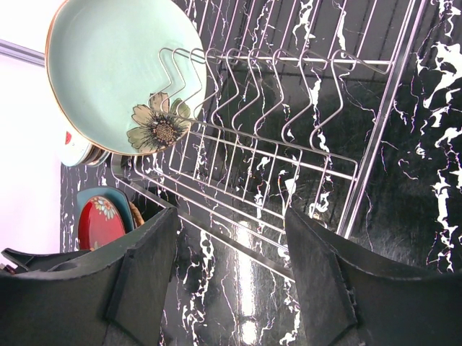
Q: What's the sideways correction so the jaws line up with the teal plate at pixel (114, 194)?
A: 198 mm to the left.
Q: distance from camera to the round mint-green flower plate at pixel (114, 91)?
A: 336 mm.
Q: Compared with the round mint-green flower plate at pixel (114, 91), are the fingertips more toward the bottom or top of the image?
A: Bottom.
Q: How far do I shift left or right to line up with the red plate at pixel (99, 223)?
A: 242 mm to the left.
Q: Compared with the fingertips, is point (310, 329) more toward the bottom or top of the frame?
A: Bottom.
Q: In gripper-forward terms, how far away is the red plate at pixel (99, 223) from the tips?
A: 184 mm.
